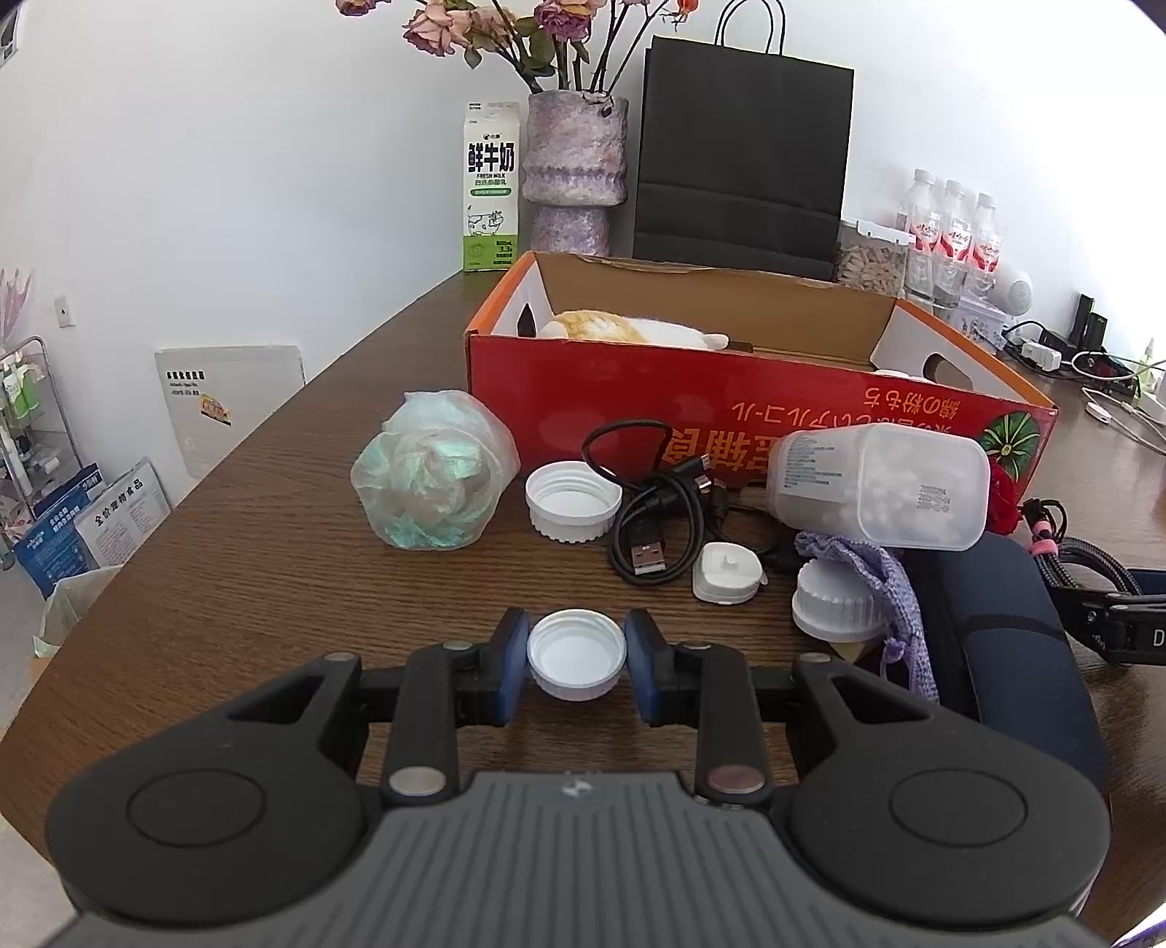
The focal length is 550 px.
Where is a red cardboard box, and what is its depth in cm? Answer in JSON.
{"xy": [729, 409], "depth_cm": 23.9}
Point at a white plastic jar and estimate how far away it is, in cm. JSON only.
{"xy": [882, 486], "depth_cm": 16.1}
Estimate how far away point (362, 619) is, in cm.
18.9
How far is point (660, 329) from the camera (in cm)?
32.3
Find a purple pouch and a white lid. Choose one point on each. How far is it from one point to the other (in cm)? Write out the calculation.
Purple pouch: at (890, 584), depth ≈ 14.2 cm
White lid: at (573, 500), depth ≈ 23.0 cm
Offset across the image ≈ 9.8 cm
Depth offset = 23.0 - 14.2 = 8.8 cm
Distance = sqrt(offset across the image^2 + depth offset^2) = sqrt(9.8^2 + 8.8^2) = 13.2 cm
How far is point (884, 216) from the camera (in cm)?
65.2
